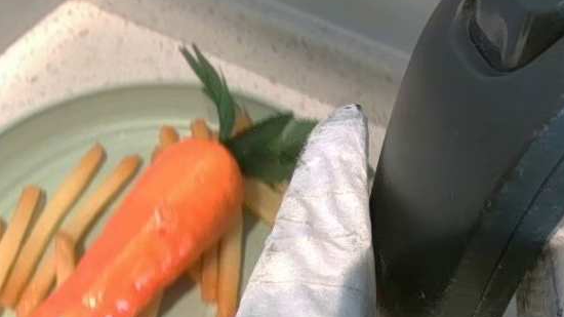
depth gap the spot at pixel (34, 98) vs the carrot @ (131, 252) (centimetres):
11
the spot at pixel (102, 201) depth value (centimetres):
33
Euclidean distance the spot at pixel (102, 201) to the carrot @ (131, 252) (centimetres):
6
